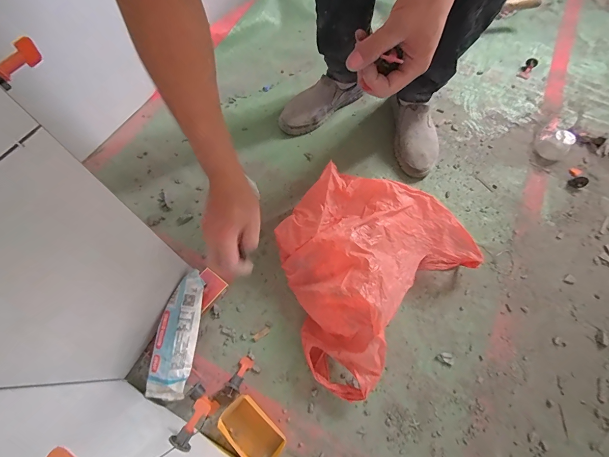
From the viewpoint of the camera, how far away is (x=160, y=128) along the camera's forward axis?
2.455ft

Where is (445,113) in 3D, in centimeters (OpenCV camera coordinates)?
(38.0, -30.7, 78.8)

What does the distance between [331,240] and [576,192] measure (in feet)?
2.081

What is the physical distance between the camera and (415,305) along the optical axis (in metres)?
0.579

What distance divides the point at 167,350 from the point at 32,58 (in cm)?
42.6

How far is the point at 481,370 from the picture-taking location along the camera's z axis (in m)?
0.527

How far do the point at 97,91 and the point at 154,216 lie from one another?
0.330 metres

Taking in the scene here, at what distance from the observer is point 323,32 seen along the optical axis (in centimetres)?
63.5

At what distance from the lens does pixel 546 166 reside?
71.8 cm

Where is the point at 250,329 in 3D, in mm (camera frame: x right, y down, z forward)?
(-101, 188, 544)

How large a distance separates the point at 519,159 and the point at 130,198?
934 mm

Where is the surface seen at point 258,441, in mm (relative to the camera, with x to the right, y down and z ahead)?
(-73, 343, 473)

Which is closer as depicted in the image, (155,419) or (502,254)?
(155,419)

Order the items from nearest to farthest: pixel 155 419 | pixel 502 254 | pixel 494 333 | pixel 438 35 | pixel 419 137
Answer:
pixel 438 35, pixel 155 419, pixel 494 333, pixel 502 254, pixel 419 137

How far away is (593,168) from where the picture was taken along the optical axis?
72.3 centimetres

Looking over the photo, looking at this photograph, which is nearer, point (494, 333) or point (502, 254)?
point (494, 333)

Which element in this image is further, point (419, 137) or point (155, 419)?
point (419, 137)

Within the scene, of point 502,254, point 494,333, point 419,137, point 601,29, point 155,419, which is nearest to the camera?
point 155,419

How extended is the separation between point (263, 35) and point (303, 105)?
0.347 meters

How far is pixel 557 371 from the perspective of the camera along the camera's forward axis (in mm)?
533

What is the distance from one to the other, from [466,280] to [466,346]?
0.128 metres

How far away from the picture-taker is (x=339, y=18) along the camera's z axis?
0.596 m

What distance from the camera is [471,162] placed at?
72.6 centimetres
